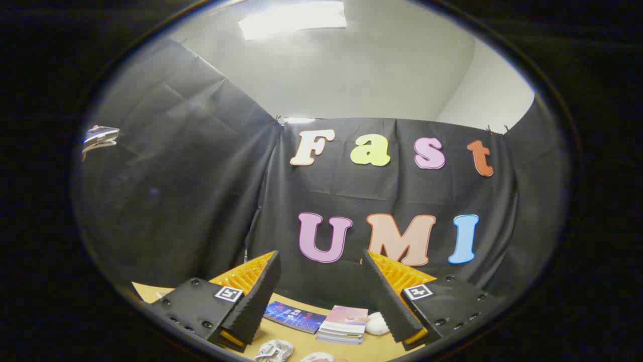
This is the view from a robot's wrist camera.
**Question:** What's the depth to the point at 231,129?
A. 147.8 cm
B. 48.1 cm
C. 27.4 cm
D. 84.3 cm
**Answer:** D

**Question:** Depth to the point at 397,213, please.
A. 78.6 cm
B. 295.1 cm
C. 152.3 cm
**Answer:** A

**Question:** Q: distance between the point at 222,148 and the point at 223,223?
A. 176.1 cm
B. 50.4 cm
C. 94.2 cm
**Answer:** B

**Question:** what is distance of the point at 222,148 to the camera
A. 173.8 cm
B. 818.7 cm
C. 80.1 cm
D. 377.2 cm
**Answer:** C

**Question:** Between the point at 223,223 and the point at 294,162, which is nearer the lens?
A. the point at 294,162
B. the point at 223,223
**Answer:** B

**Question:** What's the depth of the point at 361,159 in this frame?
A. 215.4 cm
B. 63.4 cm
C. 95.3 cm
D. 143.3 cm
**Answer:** C

